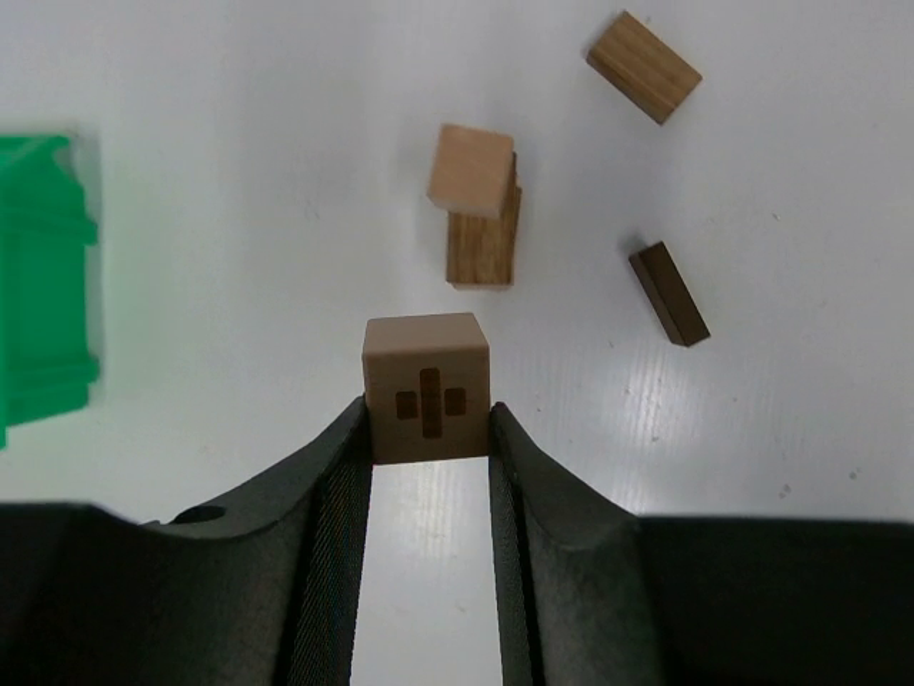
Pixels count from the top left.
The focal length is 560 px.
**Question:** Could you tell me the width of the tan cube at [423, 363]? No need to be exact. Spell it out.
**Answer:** Three centimetres

